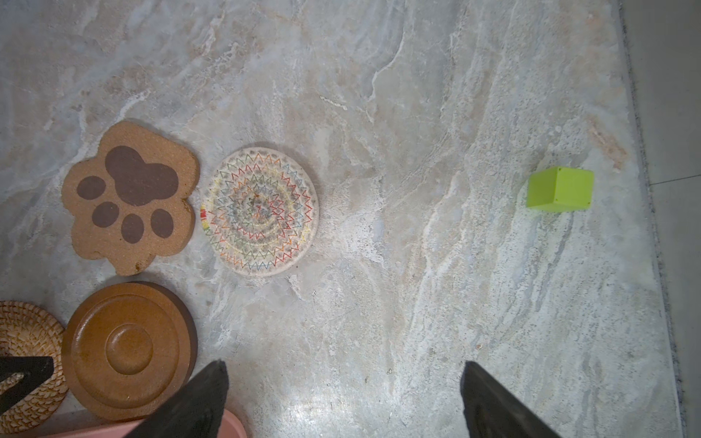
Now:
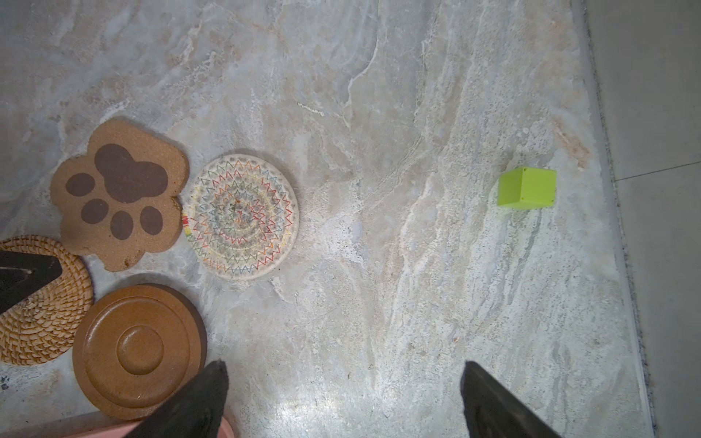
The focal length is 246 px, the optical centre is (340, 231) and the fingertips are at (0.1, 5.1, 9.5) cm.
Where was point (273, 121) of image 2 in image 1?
[294, 114]
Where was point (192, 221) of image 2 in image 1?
[210, 214]
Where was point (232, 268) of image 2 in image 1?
[249, 263]
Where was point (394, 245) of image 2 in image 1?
[416, 245]
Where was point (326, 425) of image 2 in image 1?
[341, 430]
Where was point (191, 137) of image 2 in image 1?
[211, 129]
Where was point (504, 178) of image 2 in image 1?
[534, 178]
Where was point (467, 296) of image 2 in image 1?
[492, 301]
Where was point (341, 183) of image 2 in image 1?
[363, 179]
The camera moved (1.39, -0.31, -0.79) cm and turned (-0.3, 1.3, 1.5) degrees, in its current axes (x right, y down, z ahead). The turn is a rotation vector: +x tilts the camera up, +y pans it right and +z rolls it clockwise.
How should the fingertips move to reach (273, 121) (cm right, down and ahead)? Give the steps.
In image 1: (294, 114)
Lens distortion: small
With the camera's turn undone = (294, 114) rotated by (0.3, -1.3, -1.5) degrees = (285, 113)
Shift in x = 285 - 273 = 12 px
Pixels from centre = 285 - 340 = -55 px
Depth = (focal length * move right - pixels from centre * move ahead) / shift = (246 * 1.39 - (-55) * (-0.79)) / 12 = (341.94 - 43.45) / 12 = 298.49 / 12 = 24.9 cm
Right of the camera: about -6.7 cm
Down from the camera: about -10.4 cm
Offset = (right, down, depth) - fingertips = (-6.7, -10.4, 24.9) - (0.1, 5.1, 9.5) = (-6.8, -15.5, 15.4) cm
Between the fingers? no
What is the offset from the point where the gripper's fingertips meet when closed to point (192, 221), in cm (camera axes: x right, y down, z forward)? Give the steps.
In image 1: (210, 214)
Lens distortion: small
With the camera's turn undone = (210, 214) rotated by (0.3, -1.3, -1.5) degrees = (202, 216)
Shift in x = 202 - 192 = 10 px
Pixels from centre = 202 - 340 = -138 px
Depth = (focal length * move right - pixels from centre * move ahead) / shift = (246 * 1.39 - (-138) * (-0.79)) / 10 = (341.94 - 109.02) / 10 = 232.92 / 10 = 23.3 cm
Right of the camera = (x - centre x) * depth / focal length = (192 - 340) * 23.3 / 246 = -14.0 cm
Down from the camera = (y - centre y) * depth / focal length = (221 - 231) * 23.3 / 246 = -0.9 cm
Offset = (right, down, depth) - fingertips = (-14.0, -0.9, 23.3) - (0.1, 5.1, 9.5) = (-14.1, -6.0, 13.8) cm
Between the fingers? no
